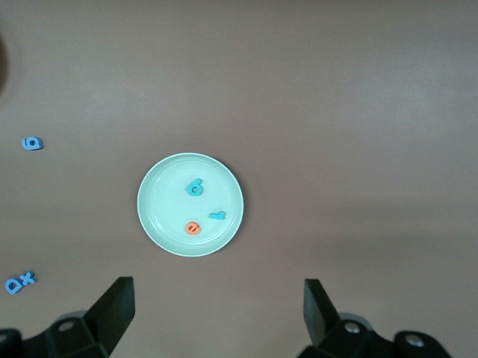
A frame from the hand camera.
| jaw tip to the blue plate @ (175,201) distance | 16.1 inches |
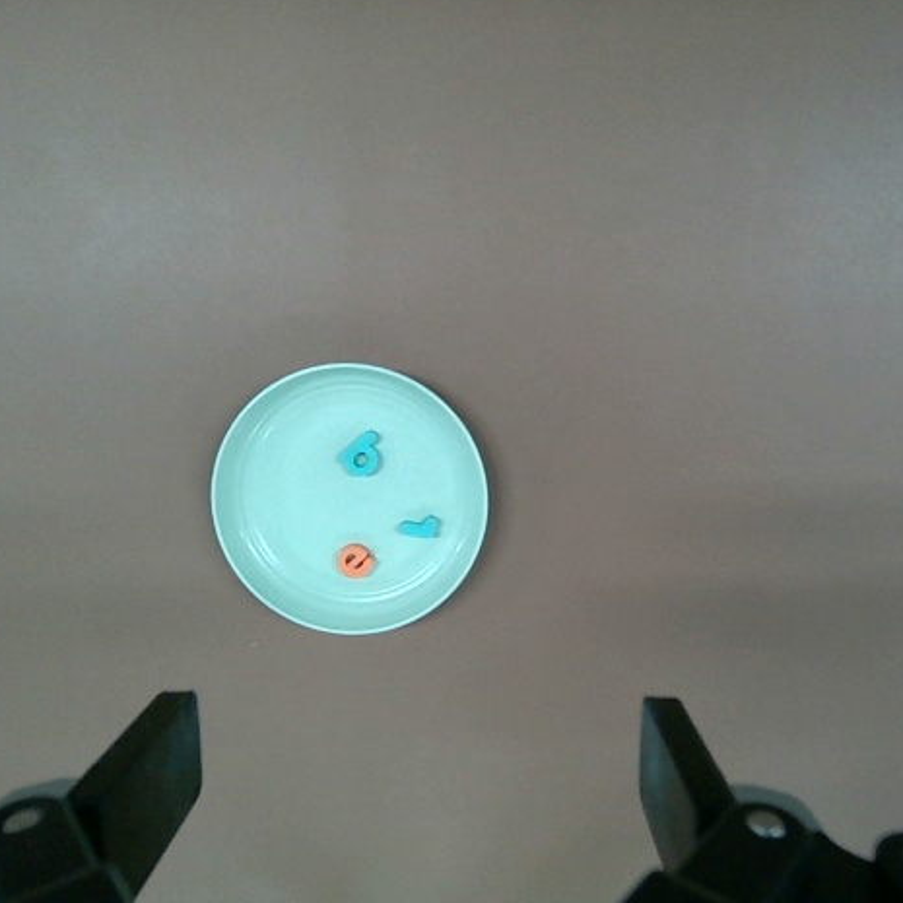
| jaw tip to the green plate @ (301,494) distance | 16.2 inches |
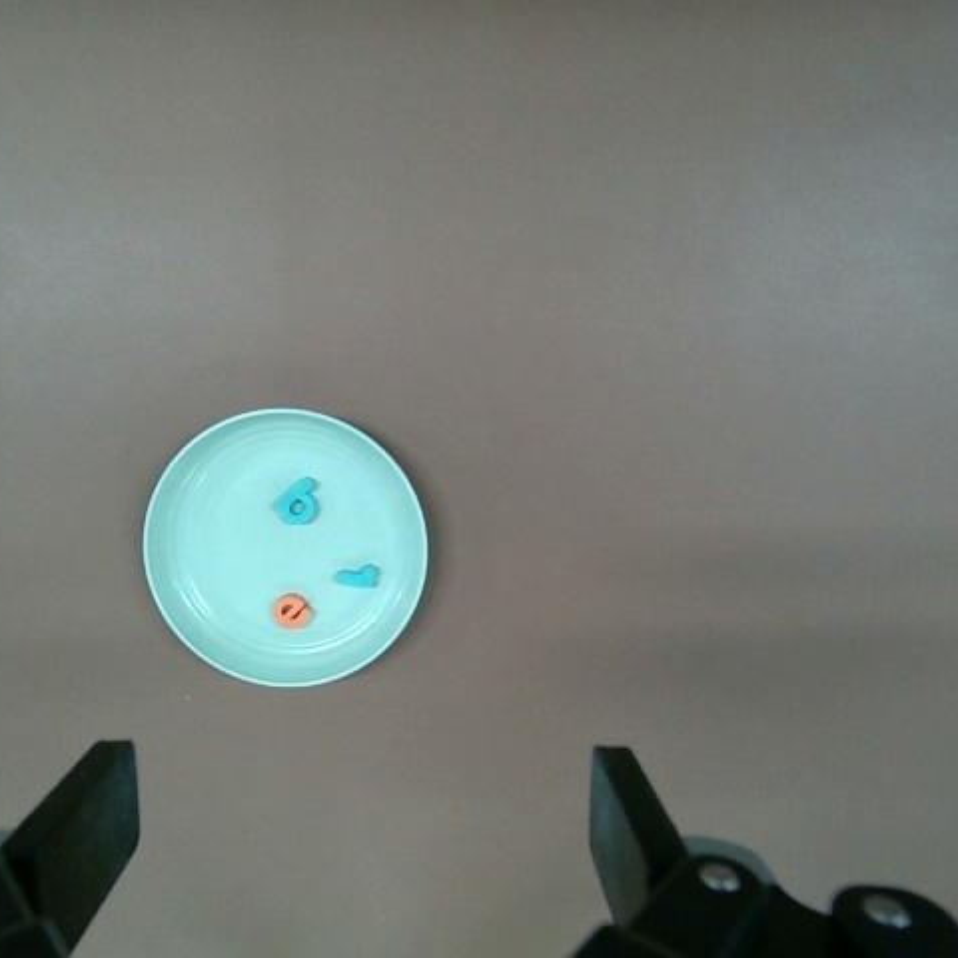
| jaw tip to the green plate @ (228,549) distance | 16.3 inches |
